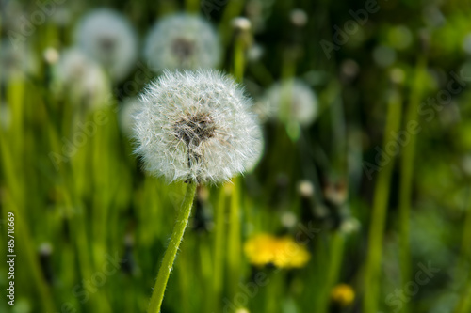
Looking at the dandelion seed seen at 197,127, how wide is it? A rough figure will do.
Roughly 45 millimetres

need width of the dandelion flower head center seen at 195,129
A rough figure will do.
Roughly 14 millimetres

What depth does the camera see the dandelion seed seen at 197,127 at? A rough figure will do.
Roughly 282 millimetres

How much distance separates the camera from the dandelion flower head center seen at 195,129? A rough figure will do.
Roughly 281 millimetres

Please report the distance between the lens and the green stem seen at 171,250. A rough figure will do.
Roughly 258 millimetres

